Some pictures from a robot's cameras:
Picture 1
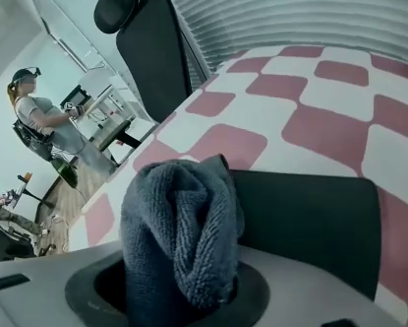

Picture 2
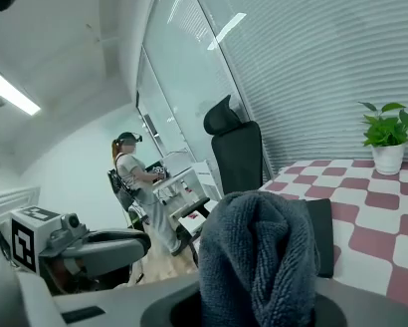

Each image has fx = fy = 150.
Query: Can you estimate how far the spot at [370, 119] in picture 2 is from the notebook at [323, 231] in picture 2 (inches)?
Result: 14.5 inches
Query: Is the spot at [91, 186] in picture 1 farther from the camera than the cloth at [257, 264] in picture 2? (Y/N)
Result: Y
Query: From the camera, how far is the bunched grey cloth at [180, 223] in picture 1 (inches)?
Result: 2.6 inches
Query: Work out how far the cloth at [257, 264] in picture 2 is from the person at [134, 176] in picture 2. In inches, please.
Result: 67.7 inches
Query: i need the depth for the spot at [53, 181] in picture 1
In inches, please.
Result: 89.4 inches
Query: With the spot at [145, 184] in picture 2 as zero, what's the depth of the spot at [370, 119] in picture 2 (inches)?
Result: -55.4 inches
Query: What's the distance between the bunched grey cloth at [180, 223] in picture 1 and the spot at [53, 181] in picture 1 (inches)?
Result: 158.8 inches
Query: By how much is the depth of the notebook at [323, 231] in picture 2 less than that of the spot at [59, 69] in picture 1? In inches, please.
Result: 58.5 inches
